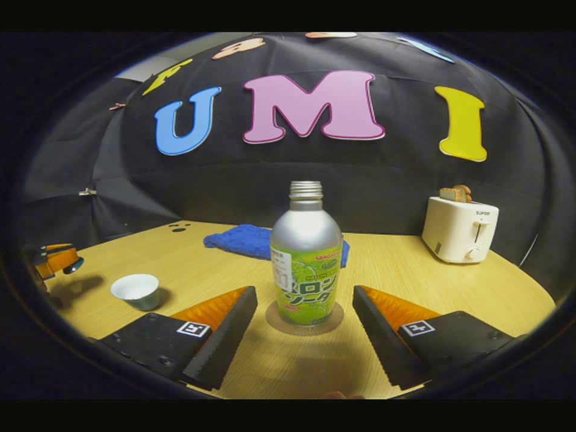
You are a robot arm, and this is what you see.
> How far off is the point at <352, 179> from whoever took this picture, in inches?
19.2 in
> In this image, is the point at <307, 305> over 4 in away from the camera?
Yes
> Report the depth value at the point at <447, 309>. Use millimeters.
175 mm
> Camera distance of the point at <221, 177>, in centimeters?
58.0 cm
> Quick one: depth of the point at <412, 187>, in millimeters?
448 mm
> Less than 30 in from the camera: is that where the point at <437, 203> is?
Yes
